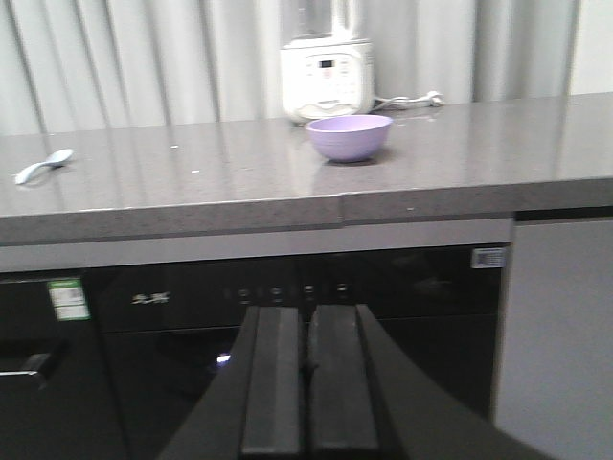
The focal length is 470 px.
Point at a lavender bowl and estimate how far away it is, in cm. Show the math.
Position in the image: (350, 138)
Edges: (310, 138), (385, 138)
Span in pixels = 385 - 310 = 75 px
True span: about 11.2 cm
Depth = focal length * true span / span in pixels = 470 * 11.2 / 75 = 70.2 cm
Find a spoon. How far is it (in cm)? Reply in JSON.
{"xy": [56, 160], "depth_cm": 86.3}
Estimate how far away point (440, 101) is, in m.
1.138
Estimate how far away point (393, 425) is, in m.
0.071
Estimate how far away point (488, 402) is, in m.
0.715
